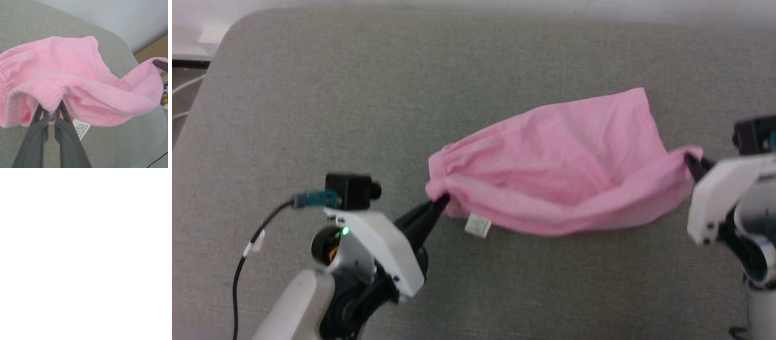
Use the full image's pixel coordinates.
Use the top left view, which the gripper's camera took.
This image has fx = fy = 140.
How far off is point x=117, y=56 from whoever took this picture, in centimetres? Approx. 54.2 centimetres
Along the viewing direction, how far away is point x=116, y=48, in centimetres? Approx. 56.4 centimetres
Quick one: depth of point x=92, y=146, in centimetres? Approx. 27.3 centimetres
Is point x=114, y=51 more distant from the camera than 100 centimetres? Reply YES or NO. NO
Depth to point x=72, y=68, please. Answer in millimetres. Approx. 286 millimetres
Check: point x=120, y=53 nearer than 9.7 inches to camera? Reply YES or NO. NO
